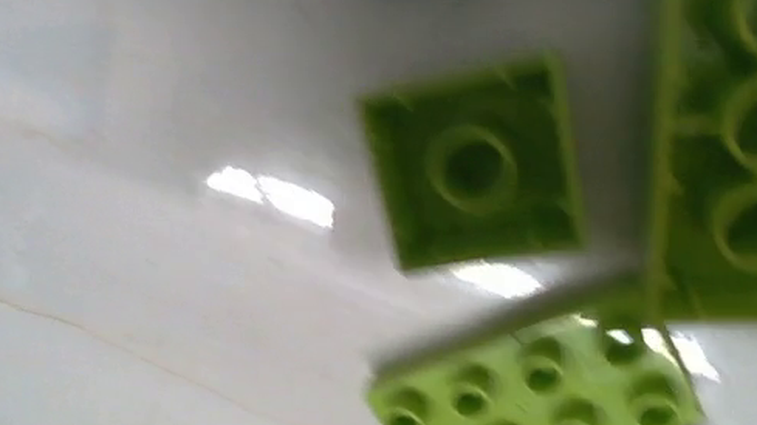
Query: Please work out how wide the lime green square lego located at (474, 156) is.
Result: approximately 3.1 centimetres
